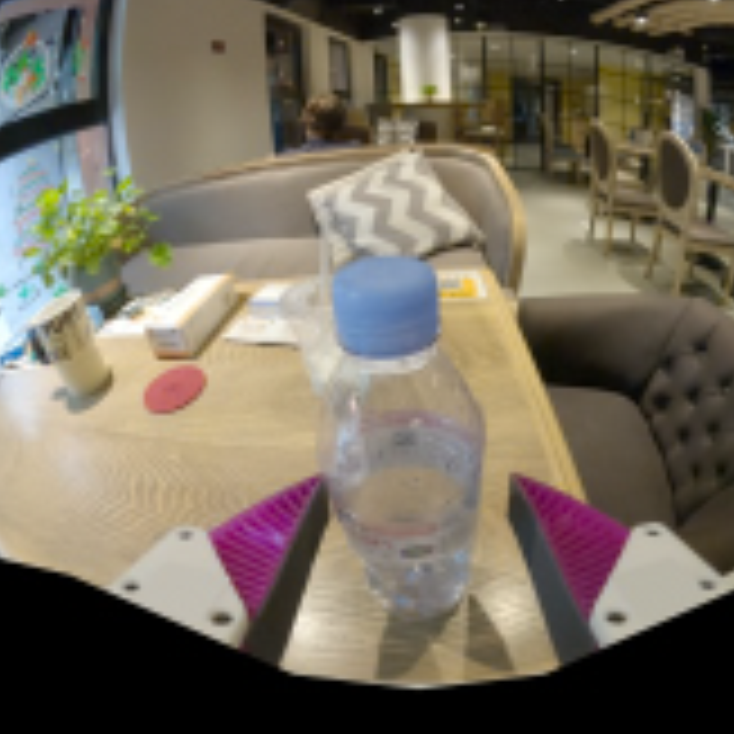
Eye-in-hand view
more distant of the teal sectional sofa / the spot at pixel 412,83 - not in the image
patterned cushion position in the image - 403,204
distance from the potted plant near 96,245 to the spot at pixel 209,574 - 78.1 centimetres
grey sofa pixel - 299,209
the spot at pixel 155,159 depth value - 180.8 centimetres
the blue cap depth from viewpoint - 10.0 centimetres
lens-to-spot at pixel 303,614 distance - 22.7 centimetres
